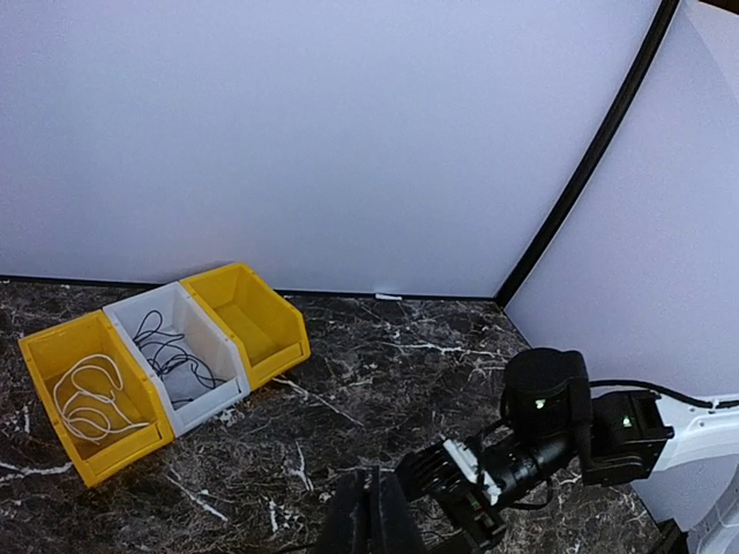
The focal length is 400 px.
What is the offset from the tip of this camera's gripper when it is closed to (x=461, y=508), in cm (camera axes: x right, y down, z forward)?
(7.7, 12.7, 17.7)

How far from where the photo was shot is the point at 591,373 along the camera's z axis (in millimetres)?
802

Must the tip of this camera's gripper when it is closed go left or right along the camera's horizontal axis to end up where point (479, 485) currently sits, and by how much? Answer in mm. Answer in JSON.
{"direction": "right", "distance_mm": 92}

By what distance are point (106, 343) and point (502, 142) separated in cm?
74.7

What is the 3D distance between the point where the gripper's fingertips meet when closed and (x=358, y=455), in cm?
44.6

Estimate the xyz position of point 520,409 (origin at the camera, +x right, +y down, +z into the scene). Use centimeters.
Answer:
(12.6, 10.2, 28.3)

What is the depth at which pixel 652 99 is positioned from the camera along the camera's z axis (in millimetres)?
664

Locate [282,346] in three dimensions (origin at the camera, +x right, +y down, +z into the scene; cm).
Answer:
(-11.9, 10.5, 59.6)

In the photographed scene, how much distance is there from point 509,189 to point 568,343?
0.40m

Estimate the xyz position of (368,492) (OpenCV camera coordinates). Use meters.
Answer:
(0.002, 0.049, 0.082)

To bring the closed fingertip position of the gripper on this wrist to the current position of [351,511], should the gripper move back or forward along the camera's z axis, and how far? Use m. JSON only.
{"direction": "back", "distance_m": 0.020}

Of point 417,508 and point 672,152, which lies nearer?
point 417,508

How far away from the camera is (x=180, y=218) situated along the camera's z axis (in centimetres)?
57.2

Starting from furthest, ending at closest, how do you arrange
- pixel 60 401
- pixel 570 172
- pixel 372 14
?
1. pixel 570 172
2. pixel 372 14
3. pixel 60 401

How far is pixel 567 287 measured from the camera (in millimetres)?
884

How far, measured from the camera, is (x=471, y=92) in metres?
0.61

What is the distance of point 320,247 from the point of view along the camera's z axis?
2.354 ft

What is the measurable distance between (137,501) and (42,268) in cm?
42.6

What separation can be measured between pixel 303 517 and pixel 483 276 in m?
0.73

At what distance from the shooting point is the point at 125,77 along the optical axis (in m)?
0.41

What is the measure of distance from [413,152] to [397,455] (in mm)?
487

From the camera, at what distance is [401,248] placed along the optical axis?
31.37 inches

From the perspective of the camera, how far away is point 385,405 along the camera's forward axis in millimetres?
587

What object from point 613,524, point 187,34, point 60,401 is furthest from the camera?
point 613,524

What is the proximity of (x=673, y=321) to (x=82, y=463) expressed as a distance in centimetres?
98.6

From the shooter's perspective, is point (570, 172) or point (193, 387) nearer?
point (193, 387)

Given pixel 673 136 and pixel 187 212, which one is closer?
pixel 187 212
